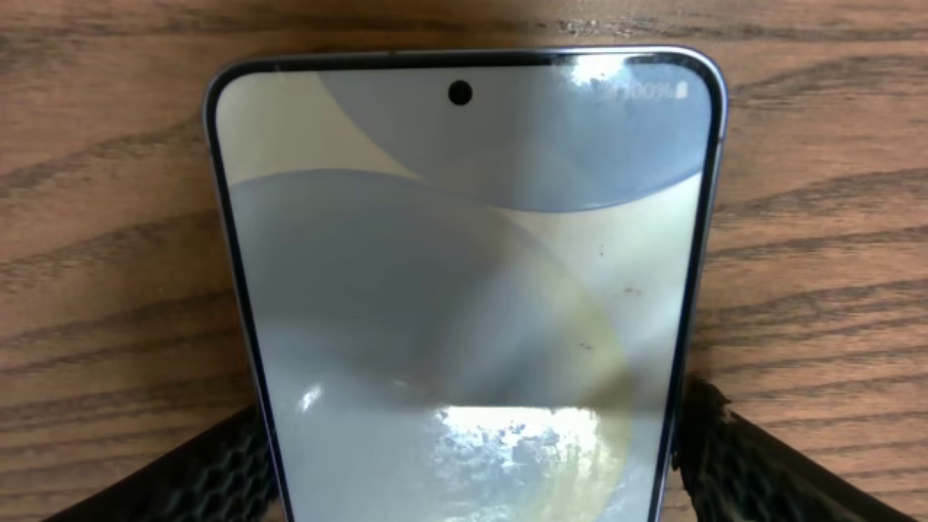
If the end effector should aim straight at the phone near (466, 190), what in-plane move is needed? -> 0.001 m right, 0.050 m up
Tell me the distance from the viewpoint to the phone. -> 0.073 m
